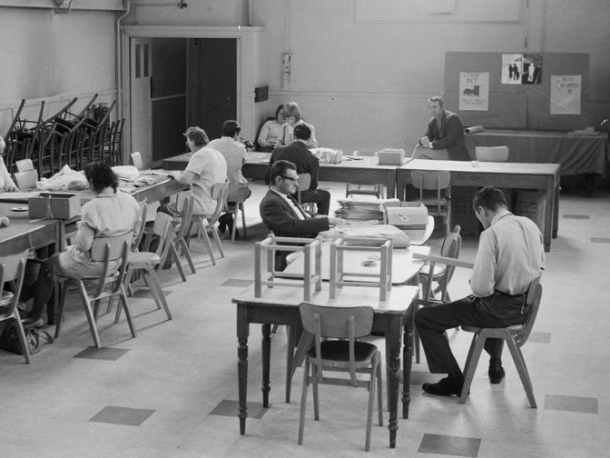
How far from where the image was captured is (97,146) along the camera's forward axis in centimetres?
1413

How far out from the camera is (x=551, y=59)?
1392cm

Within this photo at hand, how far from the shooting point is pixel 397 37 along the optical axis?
1489 cm

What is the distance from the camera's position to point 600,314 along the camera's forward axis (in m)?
8.24

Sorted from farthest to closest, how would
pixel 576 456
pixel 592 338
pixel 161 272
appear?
1. pixel 161 272
2. pixel 592 338
3. pixel 576 456

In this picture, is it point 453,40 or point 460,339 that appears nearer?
point 460,339

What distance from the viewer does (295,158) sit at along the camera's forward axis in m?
10.3

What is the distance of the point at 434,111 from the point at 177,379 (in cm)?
629

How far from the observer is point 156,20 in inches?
606

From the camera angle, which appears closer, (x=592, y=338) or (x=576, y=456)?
(x=576, y=456)

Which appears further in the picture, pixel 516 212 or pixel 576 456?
pixel 516 212

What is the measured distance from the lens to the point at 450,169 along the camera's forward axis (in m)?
10.8

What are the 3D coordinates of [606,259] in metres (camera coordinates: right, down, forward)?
(2.77, 0.28, 10.16)

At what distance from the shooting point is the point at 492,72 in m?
14.2

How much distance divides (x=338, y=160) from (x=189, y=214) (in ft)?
7.82

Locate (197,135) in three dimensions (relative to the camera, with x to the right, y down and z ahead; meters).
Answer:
(-1.02, -0.88, 10.35)

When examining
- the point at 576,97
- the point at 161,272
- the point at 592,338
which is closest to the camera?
the point at 592,338

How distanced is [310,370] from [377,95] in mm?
9559

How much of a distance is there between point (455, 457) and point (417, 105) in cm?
999

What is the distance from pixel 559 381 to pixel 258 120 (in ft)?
29.5

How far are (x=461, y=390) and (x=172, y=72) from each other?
11.9 m

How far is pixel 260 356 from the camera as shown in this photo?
23.4ft

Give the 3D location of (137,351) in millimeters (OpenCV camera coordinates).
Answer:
(-1111, 810, 7241)
